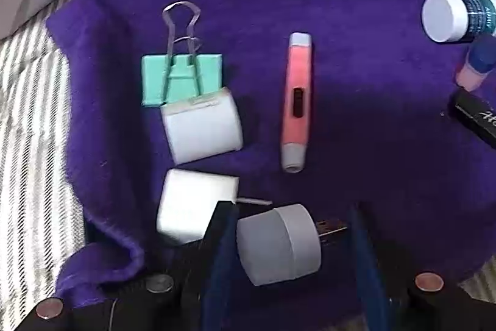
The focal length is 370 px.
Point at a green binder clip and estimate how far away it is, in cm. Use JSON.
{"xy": [180, 78], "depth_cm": 18.6}
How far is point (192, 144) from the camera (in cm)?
15.7
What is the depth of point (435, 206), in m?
0.180
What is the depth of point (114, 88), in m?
0.167
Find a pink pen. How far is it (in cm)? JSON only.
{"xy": [298, 98], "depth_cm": 18.6}
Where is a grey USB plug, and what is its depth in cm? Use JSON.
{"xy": [276, 245], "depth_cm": 10.6}
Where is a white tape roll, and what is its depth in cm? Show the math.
Position in the image: (200, 130)
Opposite edges: (166, 135), (239, 116)
Size in pixels = sqrt((239 - 166)**2 + (135 - 116)**2) = 75 px
Actual size ~ 3.3 cm
Depth = focal length * actual size / size in pixels = 370 * 3.3 / 75 = 16.3 cm
